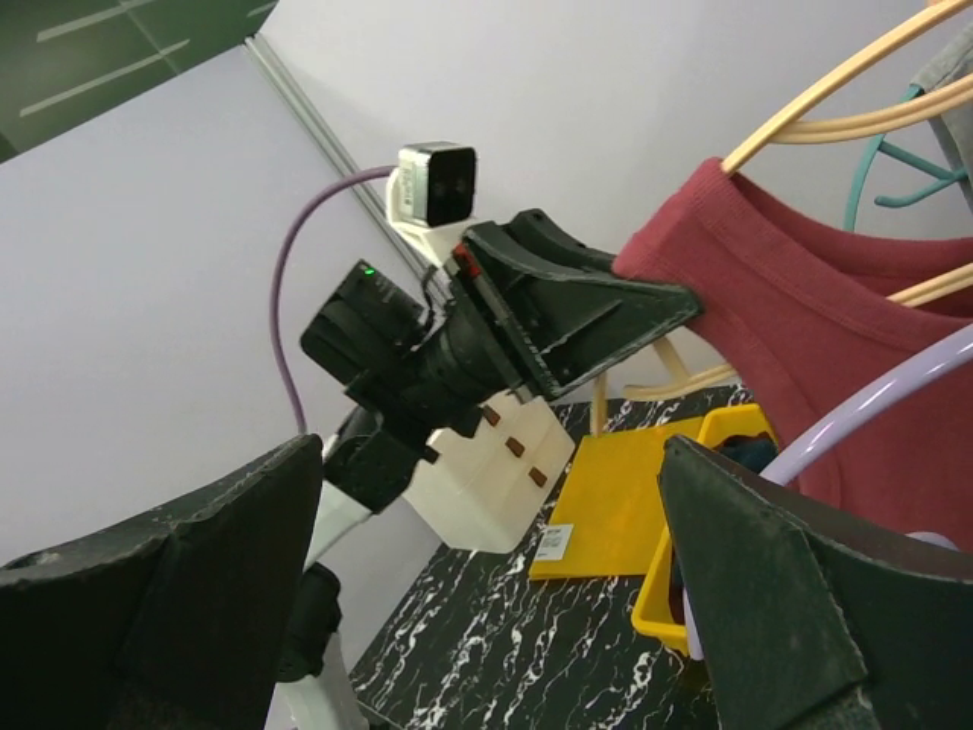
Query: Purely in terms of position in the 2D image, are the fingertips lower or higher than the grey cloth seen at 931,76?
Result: The fingertips are lower in the 2D image.
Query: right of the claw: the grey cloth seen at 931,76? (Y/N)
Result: Y
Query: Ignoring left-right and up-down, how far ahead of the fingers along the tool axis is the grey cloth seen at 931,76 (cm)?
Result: Estimated 29.2 centimeters.
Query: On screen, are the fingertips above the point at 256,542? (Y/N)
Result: Y.
